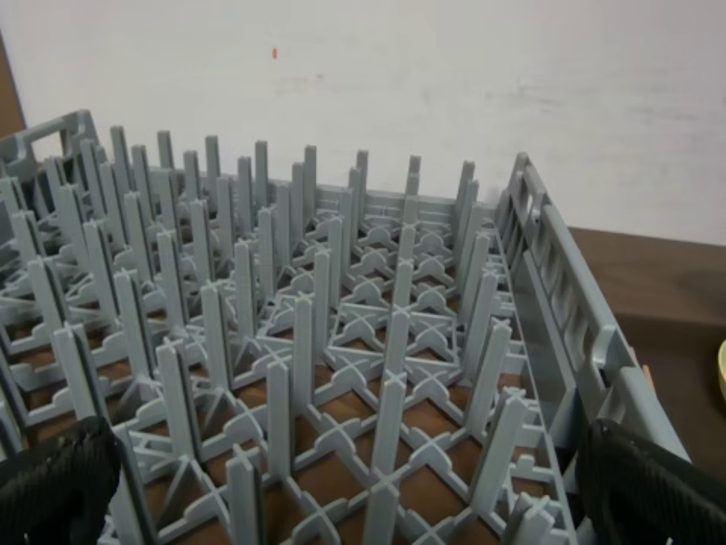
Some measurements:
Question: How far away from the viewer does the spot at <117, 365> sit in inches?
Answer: 12.9 in

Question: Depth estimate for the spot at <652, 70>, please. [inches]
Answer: 20.1 in

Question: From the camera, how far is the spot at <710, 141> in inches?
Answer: 21.2 in

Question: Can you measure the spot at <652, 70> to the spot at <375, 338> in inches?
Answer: 16.1 in

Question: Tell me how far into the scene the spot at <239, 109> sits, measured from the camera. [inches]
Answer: 23.2 in

